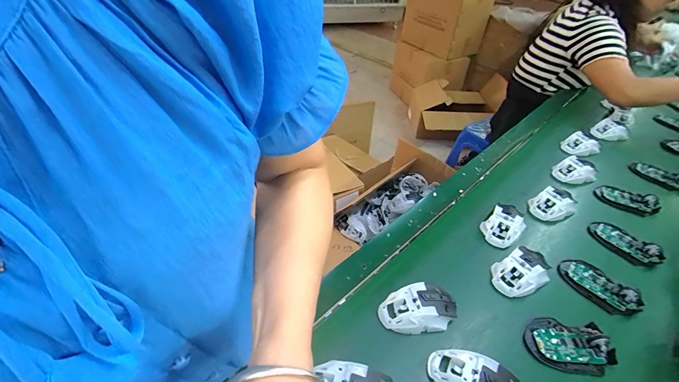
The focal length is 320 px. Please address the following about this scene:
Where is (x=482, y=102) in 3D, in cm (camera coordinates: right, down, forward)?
(91.1, -56.6, 204.8)

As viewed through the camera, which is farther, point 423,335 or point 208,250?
point 423,335

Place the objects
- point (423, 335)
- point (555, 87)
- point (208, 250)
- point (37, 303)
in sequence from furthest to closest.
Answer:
point (555, 87)
point (423, 335)
point (208, 250)
point (37, 303)

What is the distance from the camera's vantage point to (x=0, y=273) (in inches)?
4.96

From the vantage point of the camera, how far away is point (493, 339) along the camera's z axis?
1.521ft

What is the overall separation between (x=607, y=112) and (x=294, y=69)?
3.961 ft

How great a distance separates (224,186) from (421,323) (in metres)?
0.38

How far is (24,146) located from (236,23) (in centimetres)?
9.9

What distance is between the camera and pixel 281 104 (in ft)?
0.64

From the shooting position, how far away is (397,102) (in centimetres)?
244.1

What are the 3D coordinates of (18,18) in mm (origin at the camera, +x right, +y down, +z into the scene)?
(-107, -57, 107)

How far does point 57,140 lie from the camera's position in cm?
12.4

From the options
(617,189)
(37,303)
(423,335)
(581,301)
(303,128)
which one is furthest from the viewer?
(617,189)

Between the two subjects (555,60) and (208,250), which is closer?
(208,250)

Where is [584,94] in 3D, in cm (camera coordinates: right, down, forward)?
(82.0, -32.4, 107.6)

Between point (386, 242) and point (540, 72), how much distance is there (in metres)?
0.96

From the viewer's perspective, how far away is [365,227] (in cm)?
102.6

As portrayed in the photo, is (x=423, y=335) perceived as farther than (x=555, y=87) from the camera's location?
No

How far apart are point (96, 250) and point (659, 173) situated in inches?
41.42

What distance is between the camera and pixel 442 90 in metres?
2.05

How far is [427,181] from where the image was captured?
3.576 ft

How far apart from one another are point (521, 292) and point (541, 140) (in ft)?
1.89

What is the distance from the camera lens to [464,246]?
0.60 m
